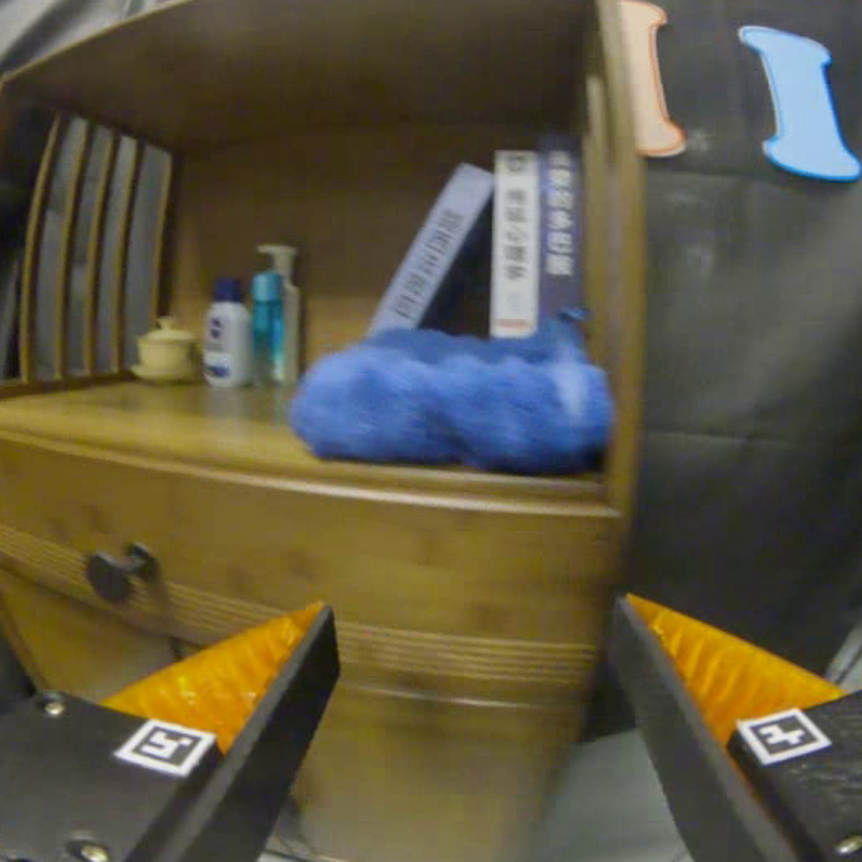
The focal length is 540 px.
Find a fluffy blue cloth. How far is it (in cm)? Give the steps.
Location: (423, 397)
Edges: (296, 397), (609, 397)
Apparent span = 609 - 296 = 313 px
Physical span ≈ 16.5 cm
Depth = focal length · physical span / apparent span = 540 · 16.5 / 313 = 28.5 cm
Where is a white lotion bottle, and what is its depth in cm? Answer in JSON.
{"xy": [277, 252], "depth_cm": 59.2}
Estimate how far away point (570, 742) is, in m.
0.280
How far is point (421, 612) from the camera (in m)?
0.266
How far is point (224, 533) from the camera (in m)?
0.274
